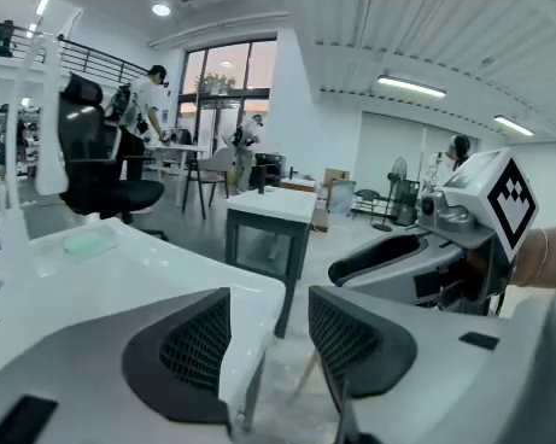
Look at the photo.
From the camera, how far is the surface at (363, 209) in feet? 14 ft
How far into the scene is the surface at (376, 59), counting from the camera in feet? 6 ft
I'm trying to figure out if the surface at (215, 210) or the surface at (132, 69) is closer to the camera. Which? the surface at (215, 210)
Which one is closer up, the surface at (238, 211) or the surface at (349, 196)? the surface at (238, 211)
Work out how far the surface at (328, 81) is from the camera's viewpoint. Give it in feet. 11 ft
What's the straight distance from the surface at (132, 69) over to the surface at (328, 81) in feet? 20 ft
